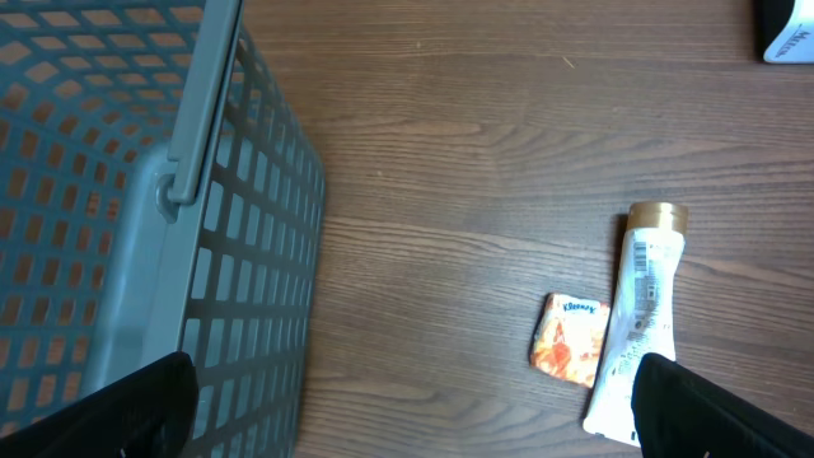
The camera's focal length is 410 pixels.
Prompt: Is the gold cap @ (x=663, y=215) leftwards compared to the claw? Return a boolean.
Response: false

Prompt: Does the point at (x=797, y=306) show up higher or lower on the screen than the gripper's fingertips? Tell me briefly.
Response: In the photo, the point at (x=797, y=306) appears higher than the gripper's fingertips.

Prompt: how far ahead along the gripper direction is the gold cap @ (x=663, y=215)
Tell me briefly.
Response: 0.255 m in the pointing direction.

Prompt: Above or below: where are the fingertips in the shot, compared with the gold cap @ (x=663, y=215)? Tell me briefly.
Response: In the shot, the fingertips are below the gold cap @ (x=663, y=215).

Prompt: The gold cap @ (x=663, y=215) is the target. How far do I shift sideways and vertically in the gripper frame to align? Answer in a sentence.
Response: Go 0.221 m to the right and 0.073 m down.

